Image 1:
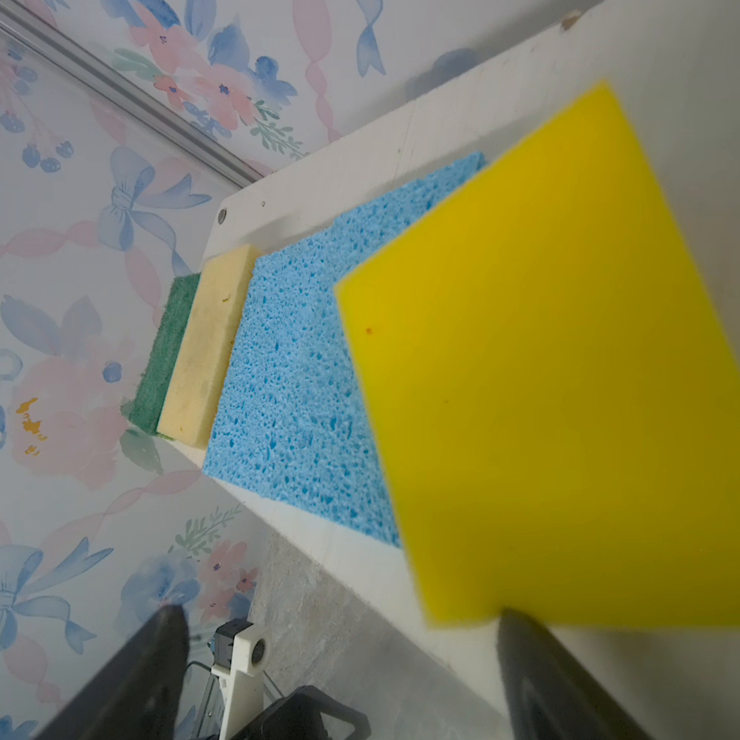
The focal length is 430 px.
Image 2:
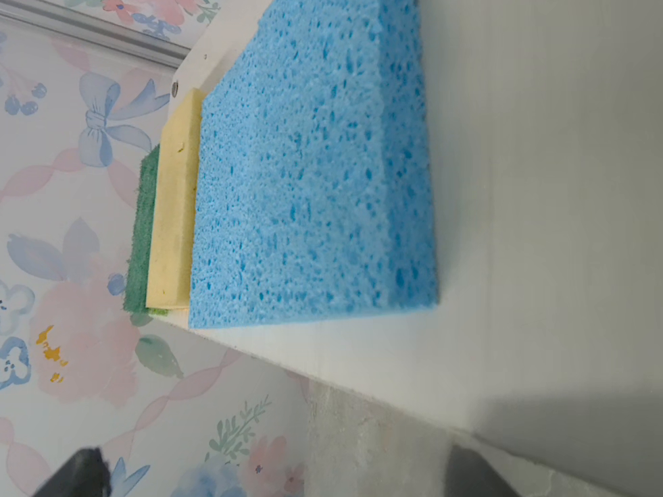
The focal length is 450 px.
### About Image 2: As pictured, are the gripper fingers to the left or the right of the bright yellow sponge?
right

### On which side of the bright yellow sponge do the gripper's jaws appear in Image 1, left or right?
left

